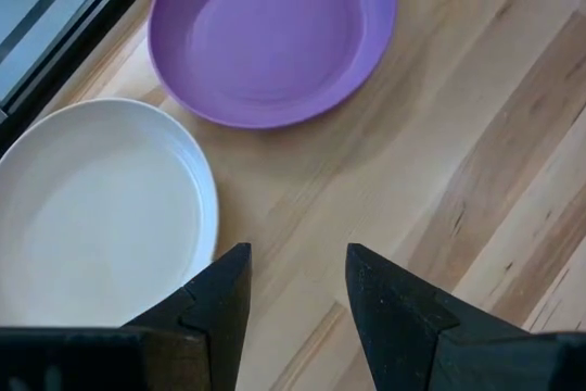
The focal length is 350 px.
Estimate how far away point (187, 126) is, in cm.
29.3
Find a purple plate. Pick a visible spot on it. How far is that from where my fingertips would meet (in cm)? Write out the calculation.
Where the fingertips would meet: pixel (303, 260), depth ≈ 11.0 cm
Purple plate: pixel (263, 60), depth ≈ 28.9 cm
Ahead = object depth - fingertip depth = 28.9 - 11.0 = 17.9 cm
Right of the fingertips ≈ -1.7 cm
Down from the fingertips ≈ -13.3 cm
Distance = √(ahead² + right² + down²) = √(17.9² + (-1.7)² + (-13.3)²) = 22.4 cm
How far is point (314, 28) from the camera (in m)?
0.289
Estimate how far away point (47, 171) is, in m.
0.287
